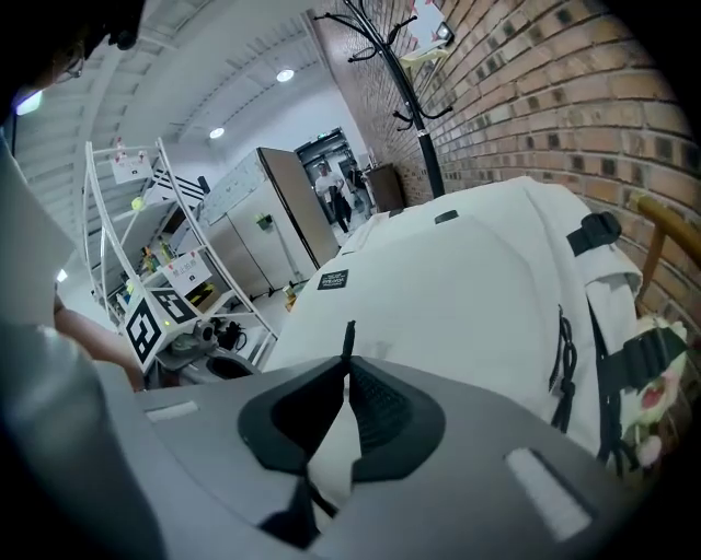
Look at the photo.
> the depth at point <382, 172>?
224.2 cm.
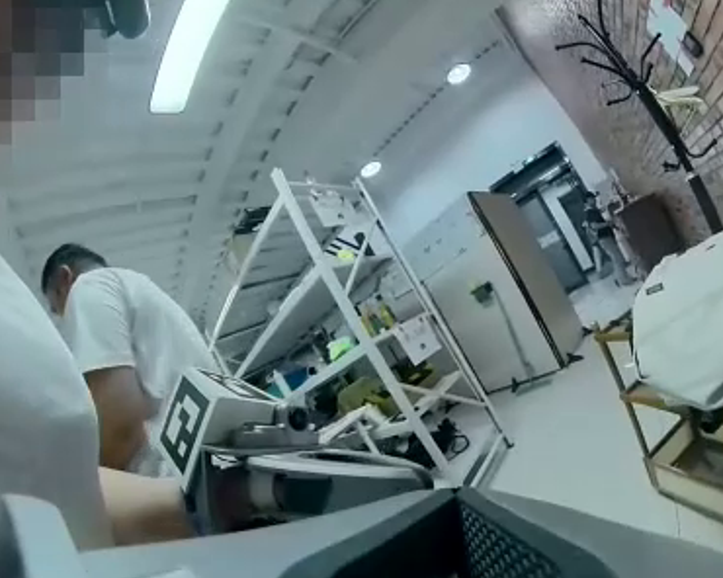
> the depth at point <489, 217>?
248.9 cm.
